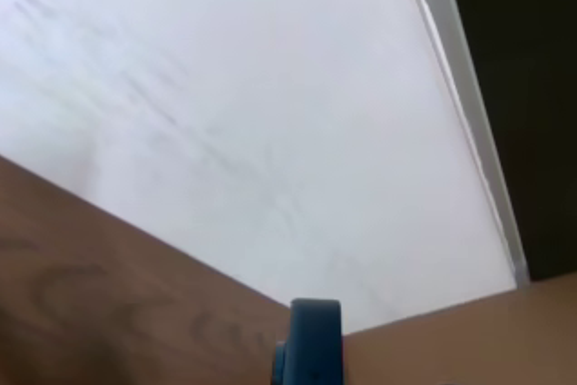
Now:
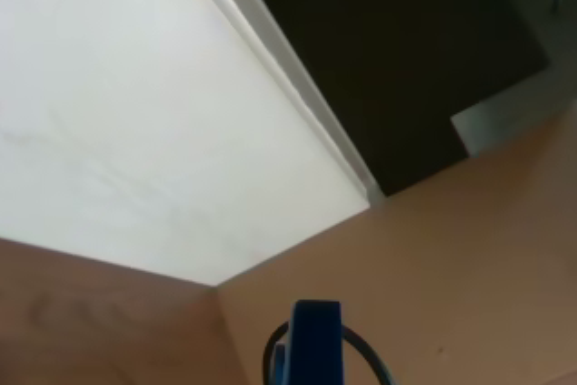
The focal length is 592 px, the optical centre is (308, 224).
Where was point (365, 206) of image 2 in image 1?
[511, 286]
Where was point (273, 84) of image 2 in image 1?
[464, 152]
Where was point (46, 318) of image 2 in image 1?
[205, 333]
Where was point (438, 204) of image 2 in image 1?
out of view
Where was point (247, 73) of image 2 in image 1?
[445, 138]
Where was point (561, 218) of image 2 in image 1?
out of view
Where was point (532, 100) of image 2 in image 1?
out of view
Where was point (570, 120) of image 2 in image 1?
out of view
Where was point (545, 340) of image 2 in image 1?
out of view
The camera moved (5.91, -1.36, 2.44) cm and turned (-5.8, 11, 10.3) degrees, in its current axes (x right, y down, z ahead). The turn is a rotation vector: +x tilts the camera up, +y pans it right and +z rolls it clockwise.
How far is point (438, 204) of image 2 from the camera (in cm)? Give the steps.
Match in image 1: out of view, so can't triangulate
Depth ≈ 106.5 cm
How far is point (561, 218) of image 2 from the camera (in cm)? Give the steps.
Match in image 1: out of view, so can't triangulate
Depth ≈ 98.9 cm
